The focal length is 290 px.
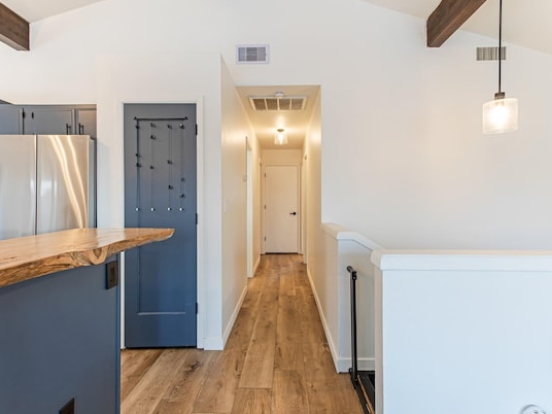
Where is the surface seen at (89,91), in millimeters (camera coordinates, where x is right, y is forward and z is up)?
(-1895, 3037, 1176)

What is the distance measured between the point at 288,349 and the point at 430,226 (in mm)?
1813

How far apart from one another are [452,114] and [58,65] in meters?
3.98

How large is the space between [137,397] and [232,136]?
2189 millimetres

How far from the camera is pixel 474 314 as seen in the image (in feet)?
3.73

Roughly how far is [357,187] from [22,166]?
2872 mm

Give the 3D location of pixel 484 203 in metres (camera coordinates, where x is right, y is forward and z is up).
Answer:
(2.08, 2.85, 0.03)

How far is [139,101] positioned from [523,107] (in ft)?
11.7

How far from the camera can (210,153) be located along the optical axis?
2.42m

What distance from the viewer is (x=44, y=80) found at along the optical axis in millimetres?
3040

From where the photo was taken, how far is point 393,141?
9.49ft

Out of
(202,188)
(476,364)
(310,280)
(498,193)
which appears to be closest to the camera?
(476,364)

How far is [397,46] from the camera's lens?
2.88 m

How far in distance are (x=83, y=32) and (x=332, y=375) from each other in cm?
382

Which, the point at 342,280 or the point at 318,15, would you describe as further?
the point at 318,15

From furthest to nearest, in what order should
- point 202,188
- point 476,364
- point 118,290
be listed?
point 202,188 → point 118,290 → point 476,364

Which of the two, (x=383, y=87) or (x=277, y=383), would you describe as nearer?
(x=277, y=383)

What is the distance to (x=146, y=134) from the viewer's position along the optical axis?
2.44 metres

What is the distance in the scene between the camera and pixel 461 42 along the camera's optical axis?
2.85 m

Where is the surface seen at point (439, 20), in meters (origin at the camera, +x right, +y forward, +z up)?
(1.46, 2.58, 1.66)

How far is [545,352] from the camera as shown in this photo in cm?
111

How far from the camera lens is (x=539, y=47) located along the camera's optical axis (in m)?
2.75

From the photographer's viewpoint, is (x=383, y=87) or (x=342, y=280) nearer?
(x=342, y=280)
